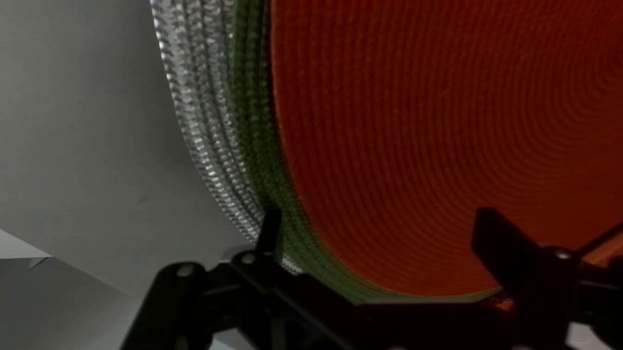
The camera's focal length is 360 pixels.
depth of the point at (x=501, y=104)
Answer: 17.0 cm
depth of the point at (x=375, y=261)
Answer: 19.4 cm
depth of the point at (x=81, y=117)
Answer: 12.5 cm
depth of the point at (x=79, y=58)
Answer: 11.5 cm
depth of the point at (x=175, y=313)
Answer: 9.0 cm
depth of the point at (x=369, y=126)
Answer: 14.7 cm
